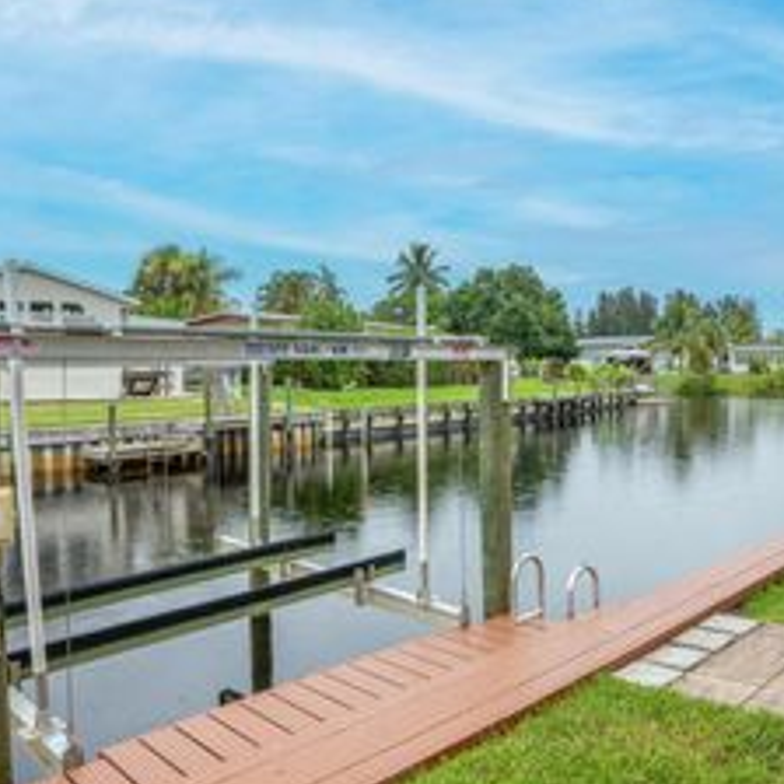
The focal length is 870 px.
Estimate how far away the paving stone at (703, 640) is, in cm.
532.4
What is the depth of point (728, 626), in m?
5.62
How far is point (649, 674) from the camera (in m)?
4.69
